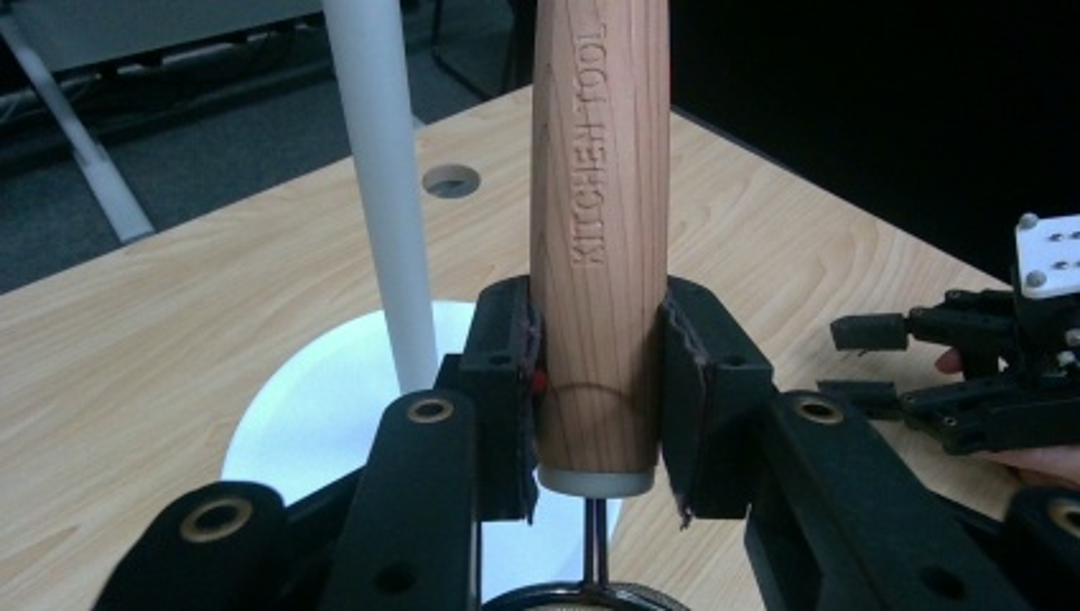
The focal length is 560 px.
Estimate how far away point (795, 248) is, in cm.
44.2
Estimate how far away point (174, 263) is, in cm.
38.6
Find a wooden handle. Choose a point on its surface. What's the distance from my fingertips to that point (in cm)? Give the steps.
Where the fingertips would meet: at (589, 315), depth ≈ 11.2 cm
Wooden handle: at (602, 103), depth ≈ 9.3 cm
Forward = object depth - fingertip depth = 9.3 - 11.2 = -1.9 cm
Right of the fingertips ≈ 0.1 cm
Down from the fingertips ≈ -3.6 cm
Straight-line distance = sqrt(forward^2 + right^2 + down^2) = sqrt((-1.9)^2 + 0.1^2 + (-3.6)^2) = 4.1 cm
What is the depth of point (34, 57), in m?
1.19
